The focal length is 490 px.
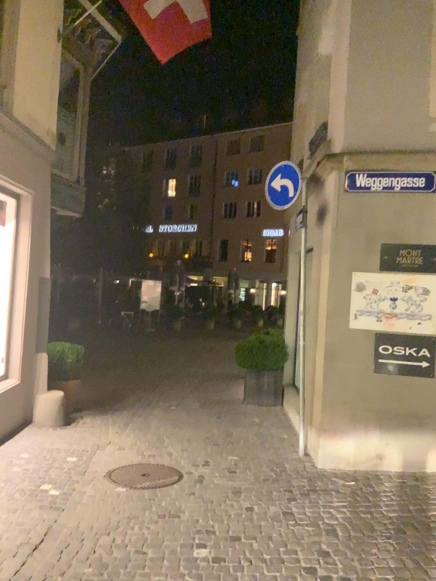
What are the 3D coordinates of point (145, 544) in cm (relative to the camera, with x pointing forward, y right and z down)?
(321, -47, 171)

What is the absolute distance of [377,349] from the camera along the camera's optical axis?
483 cm

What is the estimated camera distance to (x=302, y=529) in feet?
11.4

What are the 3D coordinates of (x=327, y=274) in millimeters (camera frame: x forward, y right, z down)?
(4945, 1112, -97)

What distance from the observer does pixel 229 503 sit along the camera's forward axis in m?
3.87

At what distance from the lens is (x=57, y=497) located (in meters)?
3.91

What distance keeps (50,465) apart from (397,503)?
312 cm

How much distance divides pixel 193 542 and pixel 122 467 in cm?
155

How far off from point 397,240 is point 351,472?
7.43ft

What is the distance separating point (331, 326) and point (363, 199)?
1.32m

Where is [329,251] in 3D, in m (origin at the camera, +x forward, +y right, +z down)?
(4.96, 1.14, -0.33)

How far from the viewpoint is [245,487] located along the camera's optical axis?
13.8ft

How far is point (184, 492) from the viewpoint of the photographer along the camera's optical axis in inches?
160

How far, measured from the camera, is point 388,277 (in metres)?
4.78

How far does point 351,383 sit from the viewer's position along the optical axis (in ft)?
16.1

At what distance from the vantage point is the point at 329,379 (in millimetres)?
4926
